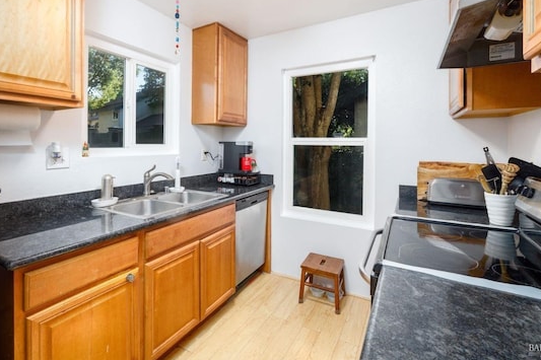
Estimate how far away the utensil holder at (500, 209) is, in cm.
131.1
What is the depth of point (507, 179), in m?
1.326
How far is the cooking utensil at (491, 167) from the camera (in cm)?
143.4
